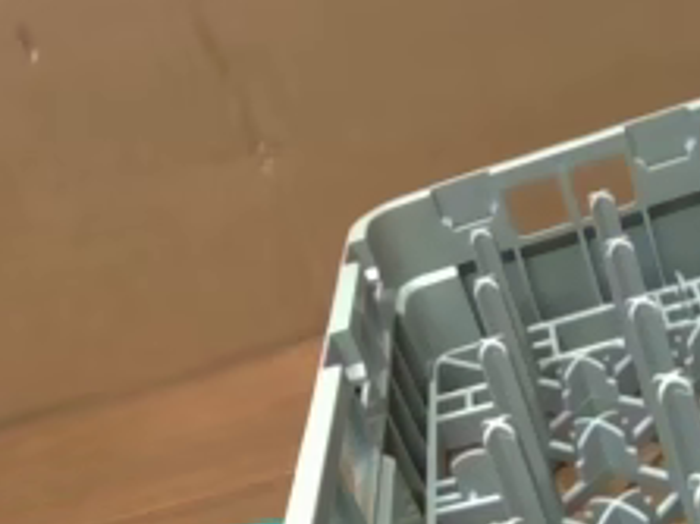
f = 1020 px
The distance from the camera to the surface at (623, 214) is 18.9 inches.
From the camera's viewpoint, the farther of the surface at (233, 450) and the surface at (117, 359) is the surface at (117, 359).
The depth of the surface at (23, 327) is 26.4 inches.
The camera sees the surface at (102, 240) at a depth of 25.2 inches.
